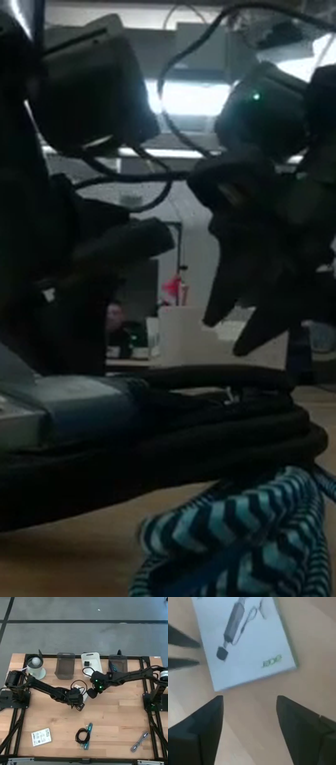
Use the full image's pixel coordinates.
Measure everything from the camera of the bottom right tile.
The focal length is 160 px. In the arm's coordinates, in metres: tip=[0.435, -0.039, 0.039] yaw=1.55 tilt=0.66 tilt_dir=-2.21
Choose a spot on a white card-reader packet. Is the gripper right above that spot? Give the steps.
White card-reader packet: pixel (240, 637)
Going straight down, the gripper lands at: (275, 697)
Gap right in the image ≈ -0.028 m
Gap up in the image ≈ 0.057 m
Image right, in the arm's axes = (cos(yaw), sin(yaw)) = (cos(1.55), sin(1.55)) = (0.021, 1.000)
Image up, in the arm's axes = (-sin(yaw), cos(yaw)) = (-1.000, 0.021)
Move = gap right × image right + gap up × image up = -0.028 × (0.021, 1.000) + 0.057 × (-1.000, 0.021) = (-0.058, -0.027) m
Target = tip + move = (0.435, -0.039) + (-0.058, -0.027) = (0.377, -0.066) m
Length of the move = √((-0.058)² + (-0.027)²) = 0.064 m
Lined up (within 0.02 m)? 0.064 ≥ 0.02, so no
